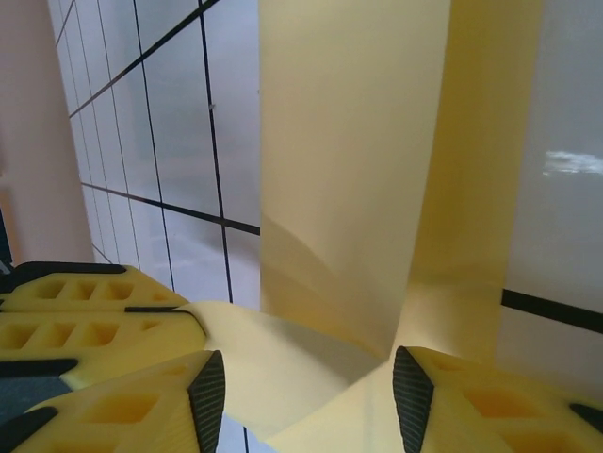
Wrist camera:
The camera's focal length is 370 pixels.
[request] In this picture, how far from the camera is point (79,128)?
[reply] Approximately 0.507 m.
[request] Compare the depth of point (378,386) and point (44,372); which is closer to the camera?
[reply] The nearer one is point (44,372).
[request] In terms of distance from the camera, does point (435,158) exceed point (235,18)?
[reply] No.
